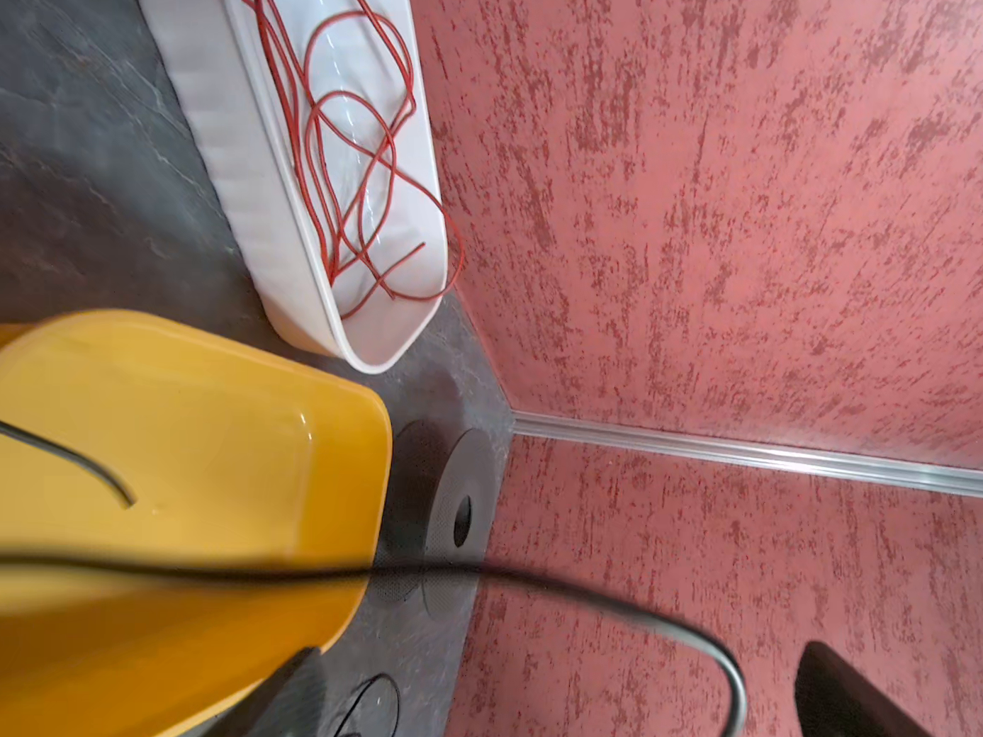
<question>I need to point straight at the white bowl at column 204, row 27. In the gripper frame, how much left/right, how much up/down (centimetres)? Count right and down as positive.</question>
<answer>[-16, -13]</answer>
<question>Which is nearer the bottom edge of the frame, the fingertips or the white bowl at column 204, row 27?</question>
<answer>the fingertips</answer>
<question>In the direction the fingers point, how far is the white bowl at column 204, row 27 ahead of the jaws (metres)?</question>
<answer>0.20</answer>
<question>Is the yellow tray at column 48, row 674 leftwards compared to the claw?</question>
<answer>yep</answer>
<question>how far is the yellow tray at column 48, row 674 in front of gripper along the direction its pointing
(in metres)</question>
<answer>0.08</answer>
